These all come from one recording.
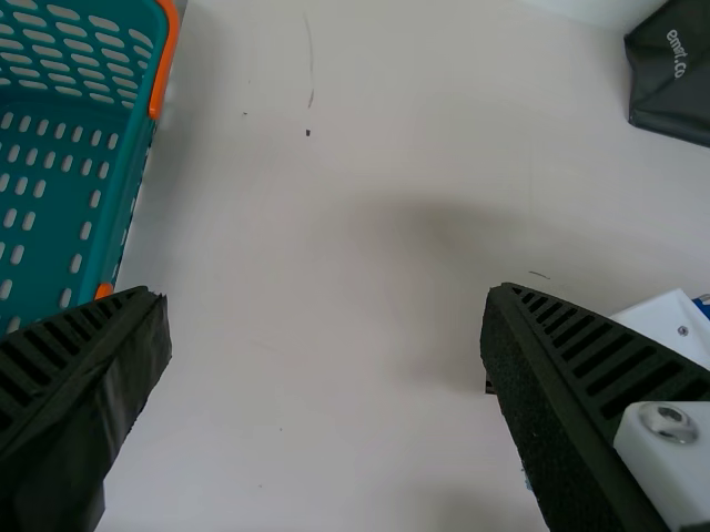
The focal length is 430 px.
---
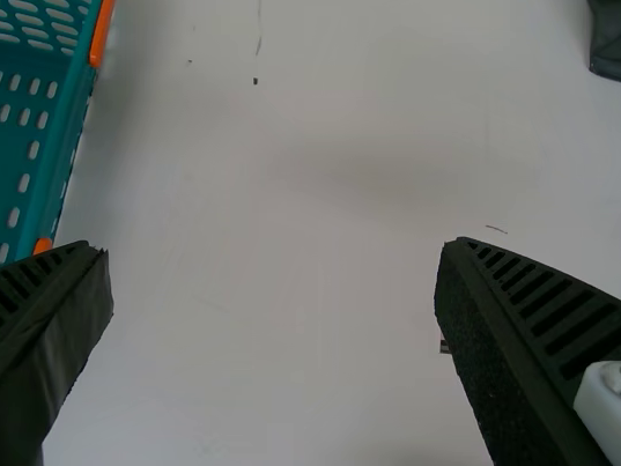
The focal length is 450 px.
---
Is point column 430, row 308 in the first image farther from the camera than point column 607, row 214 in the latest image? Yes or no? no
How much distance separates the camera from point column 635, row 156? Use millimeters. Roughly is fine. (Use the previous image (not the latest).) 473 millimetres
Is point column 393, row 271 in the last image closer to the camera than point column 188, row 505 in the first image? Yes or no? no
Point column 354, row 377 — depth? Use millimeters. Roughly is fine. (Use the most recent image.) 362 millimetres
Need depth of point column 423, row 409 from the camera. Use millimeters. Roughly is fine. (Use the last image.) 369 millimetres
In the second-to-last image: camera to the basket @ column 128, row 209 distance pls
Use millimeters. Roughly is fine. 321 millimetres
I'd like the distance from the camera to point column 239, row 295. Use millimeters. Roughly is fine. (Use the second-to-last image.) 350 millimetres
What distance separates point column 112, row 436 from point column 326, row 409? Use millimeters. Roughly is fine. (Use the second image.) 154 millimetres
